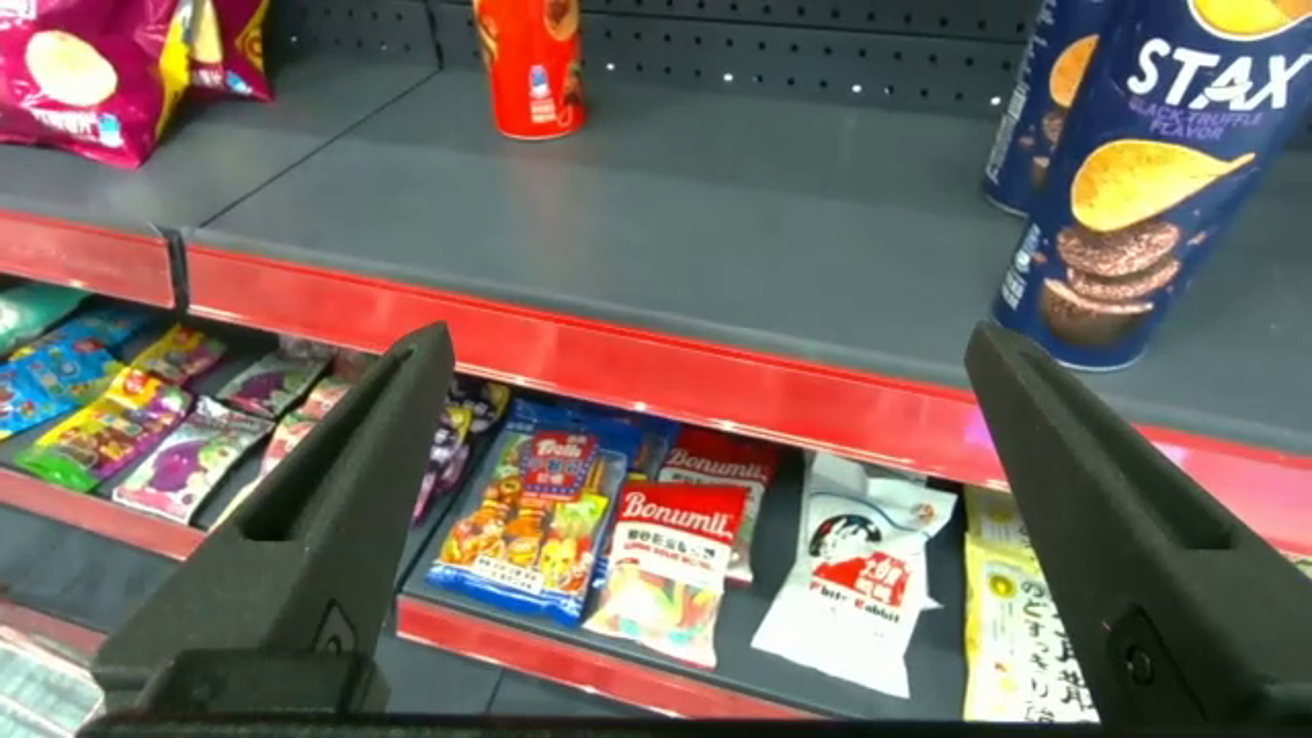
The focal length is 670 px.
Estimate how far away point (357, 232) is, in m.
0.379
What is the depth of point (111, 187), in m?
0.431
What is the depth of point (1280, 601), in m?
0.067
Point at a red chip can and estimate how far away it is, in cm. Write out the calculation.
Location: (517, 52)
Edges: (489, 70), (581, 66)
Size in pixels = sqrt((581 - 489)^2 + (70 - 66)^2) = 92 px
Actual size ≈ 6.1 cm
Distance = focal length * actual size / size in pixels = 670 * 6.1 / 92 = 44.4 cm
